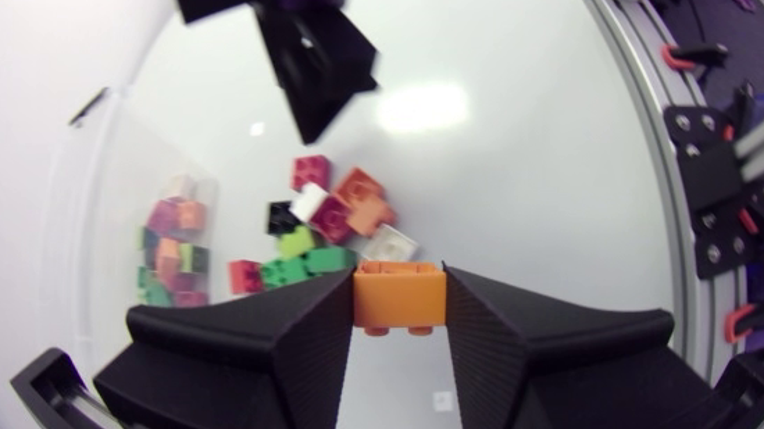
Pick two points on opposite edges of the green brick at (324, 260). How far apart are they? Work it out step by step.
Actual span ≈ 4.1 cm
Opposite edges: (306, 263), (355, 256)
Span in pixels = √((355 - 306)² + (263 - 256)²) = 49 px
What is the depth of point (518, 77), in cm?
29.0
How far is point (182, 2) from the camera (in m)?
0.106
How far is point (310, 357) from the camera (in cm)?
5.7
